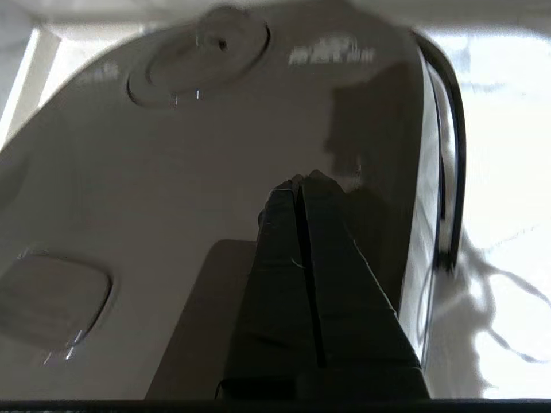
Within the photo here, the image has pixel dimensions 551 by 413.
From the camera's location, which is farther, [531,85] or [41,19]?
[41,19]

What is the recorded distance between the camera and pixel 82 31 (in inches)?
23.35

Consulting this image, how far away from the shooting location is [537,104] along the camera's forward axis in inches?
12.93

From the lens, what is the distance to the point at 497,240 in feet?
1.090

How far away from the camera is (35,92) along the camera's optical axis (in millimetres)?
630

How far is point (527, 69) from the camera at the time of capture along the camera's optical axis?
0.333 meters

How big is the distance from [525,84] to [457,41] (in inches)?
2.96

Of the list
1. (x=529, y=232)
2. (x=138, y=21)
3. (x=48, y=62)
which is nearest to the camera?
(x=529, y=232)

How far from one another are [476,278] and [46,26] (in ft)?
2.441

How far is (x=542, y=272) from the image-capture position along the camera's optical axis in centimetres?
31.8

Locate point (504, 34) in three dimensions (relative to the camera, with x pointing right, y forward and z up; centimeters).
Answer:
(21.4, 34.4, 16.2)

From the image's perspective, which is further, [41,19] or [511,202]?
[41,19]

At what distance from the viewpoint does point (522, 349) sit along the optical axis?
1.036 ft

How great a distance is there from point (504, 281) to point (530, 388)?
0.294 feet

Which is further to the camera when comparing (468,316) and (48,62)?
(48,62)

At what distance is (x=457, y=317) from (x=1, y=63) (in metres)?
0.766

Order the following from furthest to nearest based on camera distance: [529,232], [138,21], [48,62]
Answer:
1. [48,62]
2. [138,21]
3. [529,232]

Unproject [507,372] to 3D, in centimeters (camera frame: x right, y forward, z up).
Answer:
(20.1, 31.7, -14.4)

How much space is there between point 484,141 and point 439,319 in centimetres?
17.0

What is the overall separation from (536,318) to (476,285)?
0.052 meters

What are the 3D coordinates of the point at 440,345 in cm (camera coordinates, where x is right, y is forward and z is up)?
(15.1, 33.7, -12.7)

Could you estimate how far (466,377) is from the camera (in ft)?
1.073

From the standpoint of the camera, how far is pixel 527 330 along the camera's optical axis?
1.037 feet
